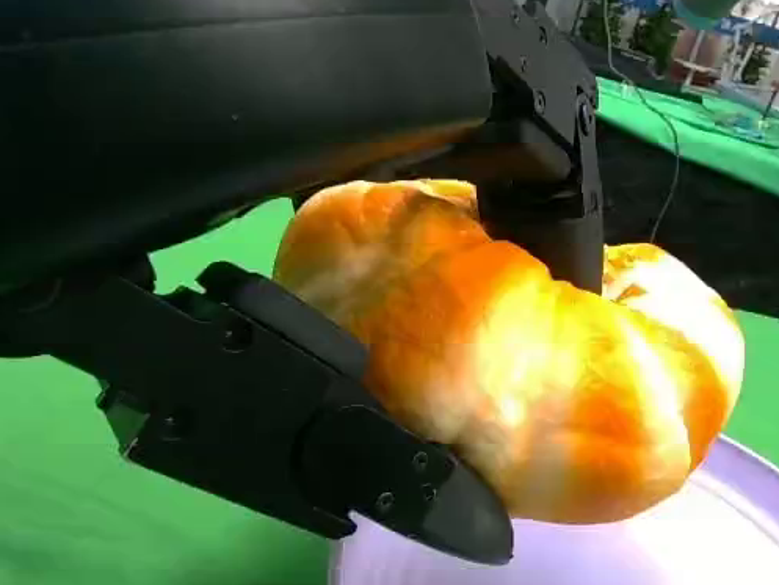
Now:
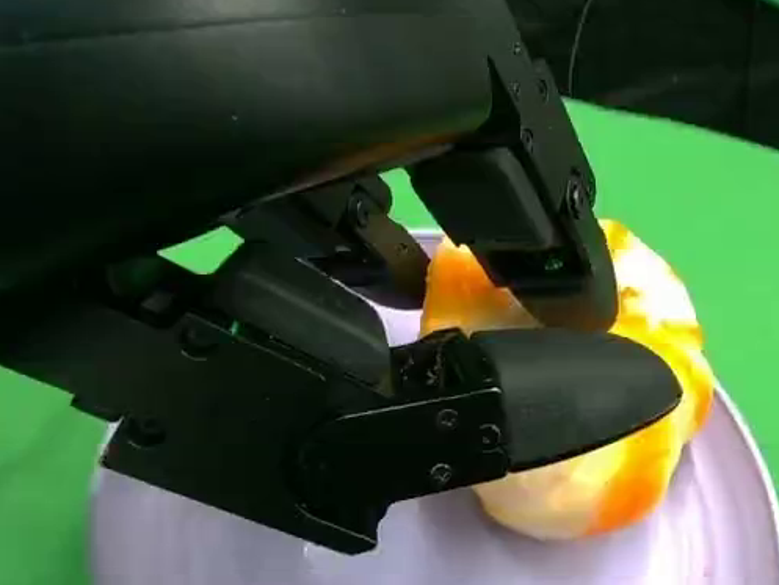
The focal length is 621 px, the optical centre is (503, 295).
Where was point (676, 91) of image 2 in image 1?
[744, 293]
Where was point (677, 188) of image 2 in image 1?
[775, 371]
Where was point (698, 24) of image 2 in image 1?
[761, 234]
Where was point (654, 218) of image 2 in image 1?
[760, 395]
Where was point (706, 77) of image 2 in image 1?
[771, 281]
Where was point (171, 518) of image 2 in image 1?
out of view
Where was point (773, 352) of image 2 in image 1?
out of view
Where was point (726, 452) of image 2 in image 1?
out of view
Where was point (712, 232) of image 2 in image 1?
out of view
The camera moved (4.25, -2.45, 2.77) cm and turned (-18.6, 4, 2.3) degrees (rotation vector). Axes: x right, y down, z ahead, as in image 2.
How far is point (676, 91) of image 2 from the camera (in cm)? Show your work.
Same point in image 1: (744, 293)
Lens distortion: small
With the camera's turn undone = (744, 293) rotated by (18.6, -4, -2.3) degrees = (703, 77)
Disparity in x = 703 - 676 = 27 px
Pixels from centre = 703 - 503 = 200 px
Depth = (focal length * move right - pixels from centre * move ahead) / disparity = (621 * 4.25 - 200 * 2.77) / 27 = (2639.25 - 554) / 27 = 2085.25 / 27 = 77.2 cm
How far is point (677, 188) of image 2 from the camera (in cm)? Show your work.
Same point in image 1: (775, 371)
Lens distortion: small
With the camera's turn undone = (775, 371) rotated by (18.6, -4, -2.3) degrees = (727, 158)
Disparity in x = 727 - 677 = 50 px
Pixels from centre = 727 - 503 = 224 px
Depth = (focal length * move right - pixels from centre * move ahead) / disparity = (621 * 4.25 - 224 * 2.77) / 50 = (2639.25 - 620.48) / 50 = 2018.77 / 50 = 40.4 cm
